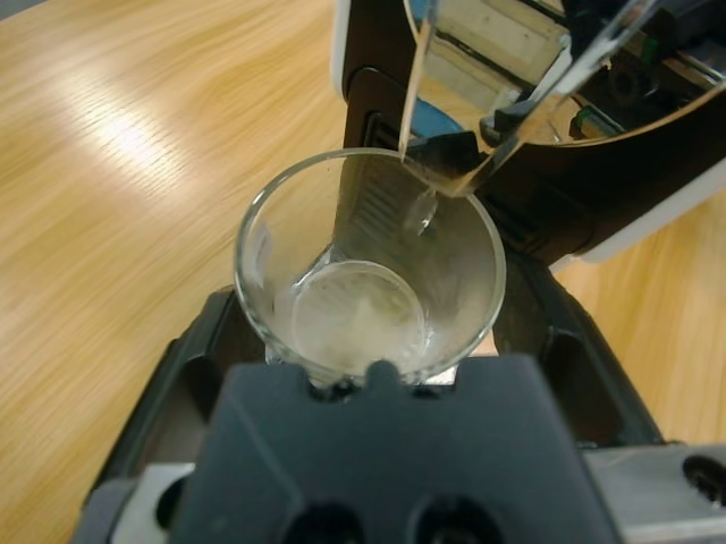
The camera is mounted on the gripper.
How much depth separates the point at (361, 125) from the point at (227, 31)?
A: 0.273 metres
B: 0.458 metres
C: 0.163 metres
D: 0.768 metres
C
The point at (524, 247) or the point at (195, 31): which one is nearer the camera?
A: the point at (524, 247)
B: the point at (195, 31)
A
i need the depth for the point at (526, 461)
A: 0.194 metres
B: 0.021 metres
C: 0.092 metres
D: 0.044 metres
D
the depth at the point at (633, 332)?
A: 0.235 metres
B: 0.382 metres
A
How far away from the viewer does the point at (229, 451) sit?
A: 0.047 metres
B: 0.022 metres
A
